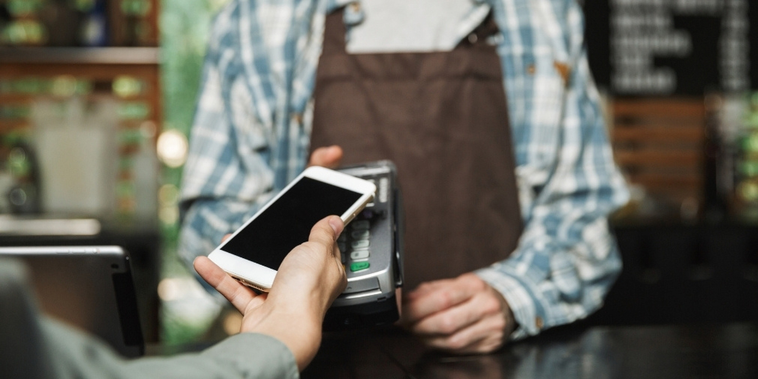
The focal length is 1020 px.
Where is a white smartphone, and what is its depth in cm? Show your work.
Location: (289, 223)
Opposite edges: (224, 270), (356, 177)
Apparent span = √((356 − 224)² + (270 − 177)²) = 161 px
Real span ≈ 13.9 cm
Depth = focal length × real span ÷ apparent span = 1020 × 13.9 ÷ 161 = 88.1 cm
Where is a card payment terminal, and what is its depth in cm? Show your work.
Location: (370, 255)
Opposite edges: (360, 326), (384, 161)
Apparent span = √((384 − 360)² + (326 − 161)²) = 167 px
Real span ≈ 14.5 cm
Depth = focal length × real span ÷ apparent span = 1020 × 14.5 ÷ 167 = 88.6 cm
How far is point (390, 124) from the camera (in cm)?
128.6
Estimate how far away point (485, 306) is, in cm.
104.4
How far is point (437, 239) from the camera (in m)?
1.27
